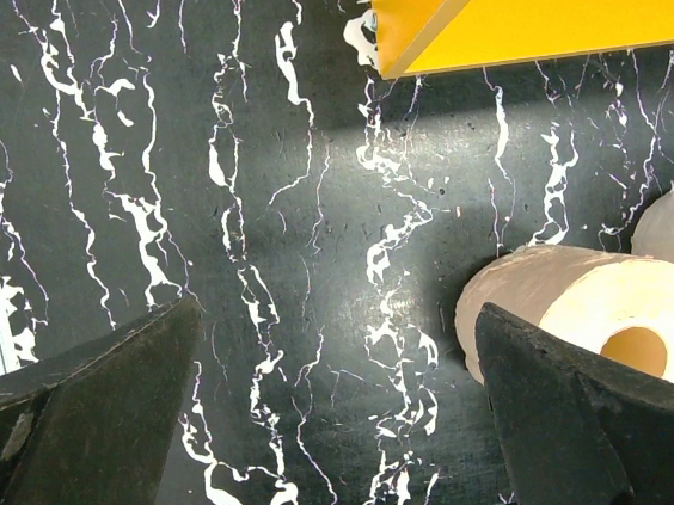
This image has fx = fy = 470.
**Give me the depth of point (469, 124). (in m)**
0.323 m

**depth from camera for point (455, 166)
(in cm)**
32.5 cm

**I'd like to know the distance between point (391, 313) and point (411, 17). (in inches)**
7.5 in

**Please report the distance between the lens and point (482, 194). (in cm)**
33.0 cm

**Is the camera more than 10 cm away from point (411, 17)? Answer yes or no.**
yes

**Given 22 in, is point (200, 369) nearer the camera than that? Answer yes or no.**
yes

